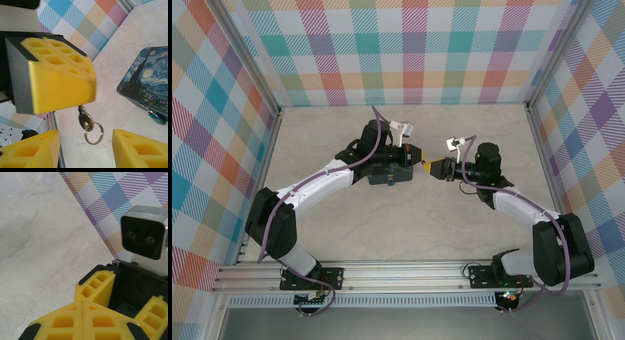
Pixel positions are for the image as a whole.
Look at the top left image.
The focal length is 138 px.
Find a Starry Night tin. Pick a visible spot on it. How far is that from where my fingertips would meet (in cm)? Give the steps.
Where the fingertips would meet: at (85, 136), depth: about 9.3 cm
Starry Night tin: at (163, 84), depth: about 23.3 cm
Ahead = object depth - fingertip depth = 23.3 - 9.3 = 14.0 cm
Right of the fingertips: about 13.6 cm
Down from the fingertips: about -3.5 cm
Straight-line distance = sqrt(ahead^2 + right^2 + down^2) = sqrt(14.0^2 + 13.6^2 + (-3.5)^2) = 19.8 cm
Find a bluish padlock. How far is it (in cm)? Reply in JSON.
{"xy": [156, 117], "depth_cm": 26.4}
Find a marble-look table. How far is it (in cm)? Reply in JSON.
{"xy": [155, 28], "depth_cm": 46.9}
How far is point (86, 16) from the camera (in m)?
0.72
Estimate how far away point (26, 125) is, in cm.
79.6
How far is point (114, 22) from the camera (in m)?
0.78
